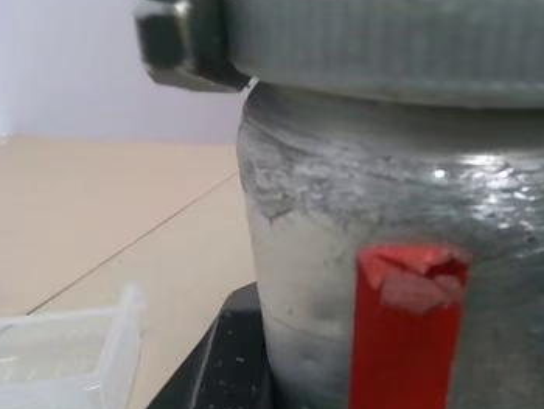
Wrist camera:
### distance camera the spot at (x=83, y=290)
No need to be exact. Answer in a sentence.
The spot at (x=83, y=290) sits 419 millimeters from the camera.

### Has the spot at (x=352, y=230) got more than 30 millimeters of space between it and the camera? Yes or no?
Yes

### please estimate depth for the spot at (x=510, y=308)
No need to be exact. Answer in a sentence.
From where the picture was taken, the spot at (x=510, y=308) is about 53 millimeters away.

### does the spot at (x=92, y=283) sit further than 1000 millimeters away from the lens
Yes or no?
No

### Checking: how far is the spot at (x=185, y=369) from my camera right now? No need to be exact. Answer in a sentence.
From where the picture was taken, the spot at (x=185, y=369) is about 70 millimeters away.

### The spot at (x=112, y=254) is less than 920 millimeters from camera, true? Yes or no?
Yes

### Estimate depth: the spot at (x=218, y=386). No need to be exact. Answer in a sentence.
Relative to the camera, the spot at (x=218, y=386) sits at a depth of 66 millimeters.

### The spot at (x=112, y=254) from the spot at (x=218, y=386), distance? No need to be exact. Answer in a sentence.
The 3D distance between the spot at (x=112, y=254) and the spot at (x=218, y=386) comes to 425 millimeters.

